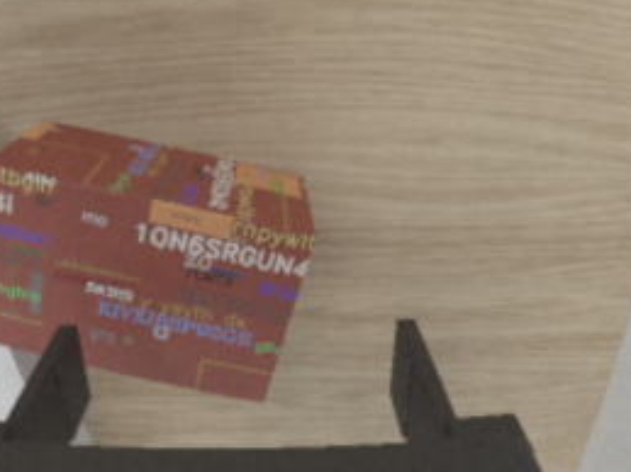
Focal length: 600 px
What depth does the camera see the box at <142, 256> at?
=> Close to 6.0 inches.
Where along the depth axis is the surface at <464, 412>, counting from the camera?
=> That's 9.8 inches.
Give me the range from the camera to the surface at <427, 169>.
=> Somewhere near 8.0 inches.
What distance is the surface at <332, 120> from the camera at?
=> Somewhere near 7.7 inches.
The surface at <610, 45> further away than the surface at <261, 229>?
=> Yes.
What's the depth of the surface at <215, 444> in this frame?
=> The camera is 9.6 inches from the surface at <215, 444>.
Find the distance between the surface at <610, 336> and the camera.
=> Roughly 9.4 inches from the viewpoint.
